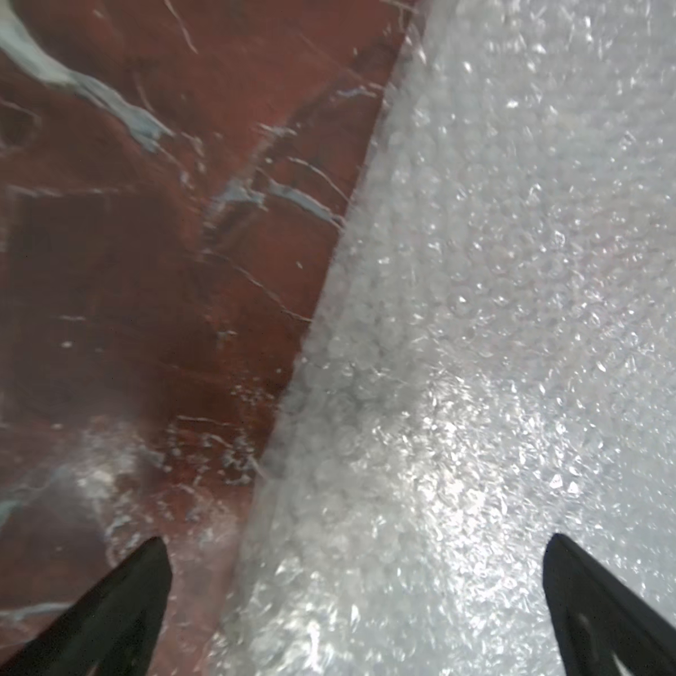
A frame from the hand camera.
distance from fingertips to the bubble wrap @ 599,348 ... 13.2 cm
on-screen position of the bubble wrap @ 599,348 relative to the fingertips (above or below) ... above
